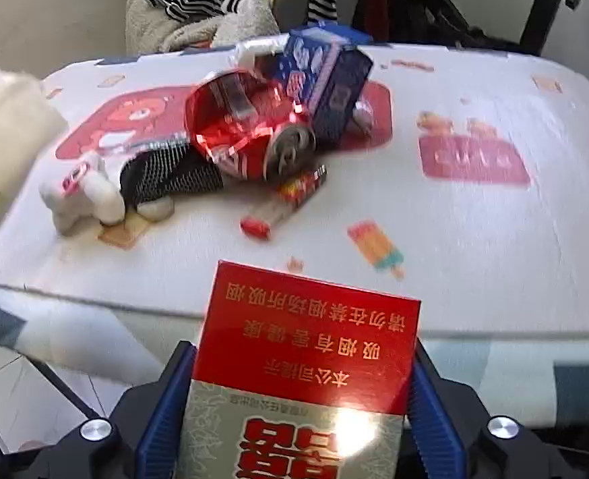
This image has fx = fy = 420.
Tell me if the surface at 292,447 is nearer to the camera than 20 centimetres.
Yes
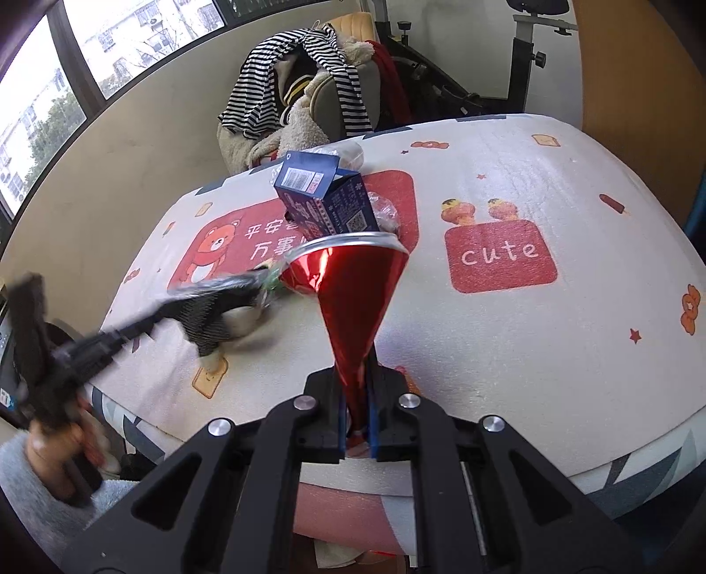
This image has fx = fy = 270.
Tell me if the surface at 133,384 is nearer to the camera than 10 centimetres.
No
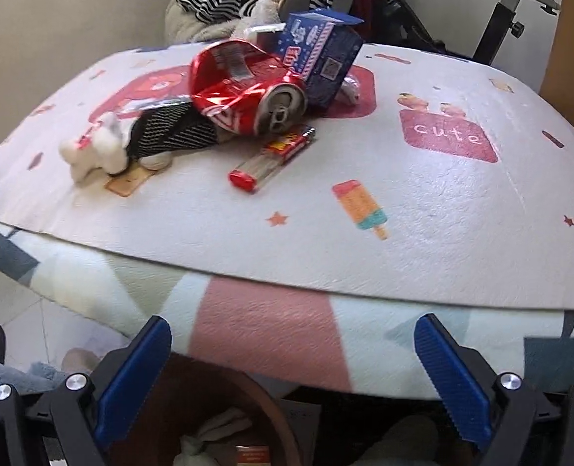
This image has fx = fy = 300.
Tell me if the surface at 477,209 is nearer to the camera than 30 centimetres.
Yes
